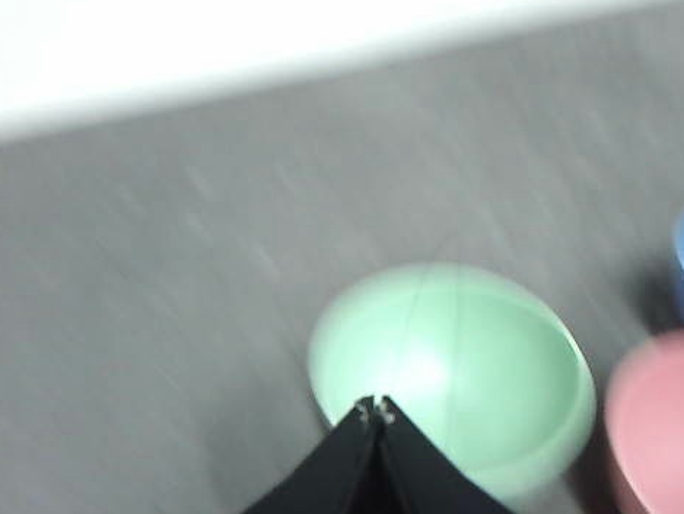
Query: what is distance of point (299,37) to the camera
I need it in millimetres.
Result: Approx. 750 mm.
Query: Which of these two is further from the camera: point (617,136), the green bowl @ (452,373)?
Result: Point (617,136).
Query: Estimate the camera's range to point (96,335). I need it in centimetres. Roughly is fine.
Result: Approx. 47 cm.
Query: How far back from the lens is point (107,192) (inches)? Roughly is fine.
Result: Approx. 23 in.
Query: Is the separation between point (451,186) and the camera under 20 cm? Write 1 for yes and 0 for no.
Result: 0
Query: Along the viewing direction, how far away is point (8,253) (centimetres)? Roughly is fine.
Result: Approx. 54 cm.
